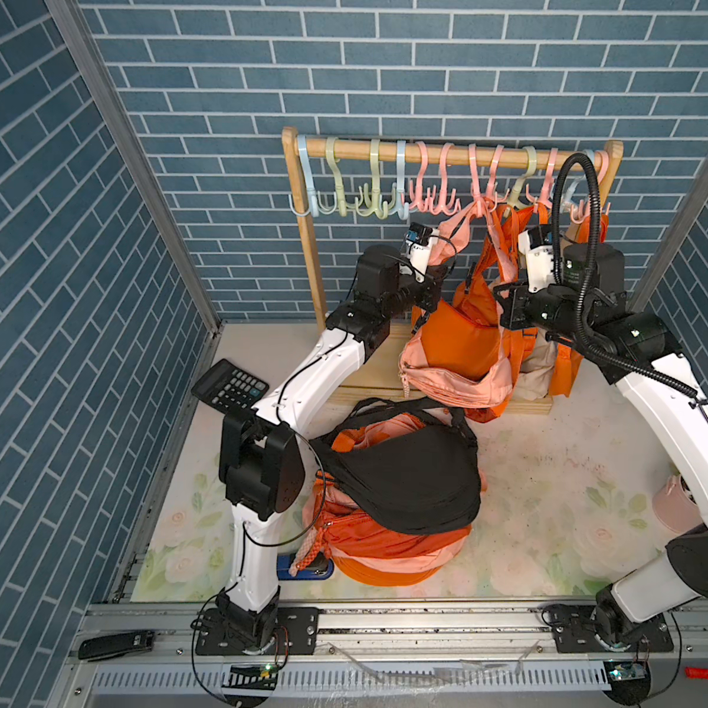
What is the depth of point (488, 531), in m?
0.871
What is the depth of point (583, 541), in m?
0.860
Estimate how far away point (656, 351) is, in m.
0.482
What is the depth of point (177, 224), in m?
1.023
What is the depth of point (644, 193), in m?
0.977
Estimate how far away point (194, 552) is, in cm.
84.5
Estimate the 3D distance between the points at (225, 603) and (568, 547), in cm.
62.3
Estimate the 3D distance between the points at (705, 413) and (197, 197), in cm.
103.0
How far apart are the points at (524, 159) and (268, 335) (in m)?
0.837
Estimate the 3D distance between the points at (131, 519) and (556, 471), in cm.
91.1
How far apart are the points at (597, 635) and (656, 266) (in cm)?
85.8
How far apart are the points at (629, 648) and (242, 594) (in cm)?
64.0
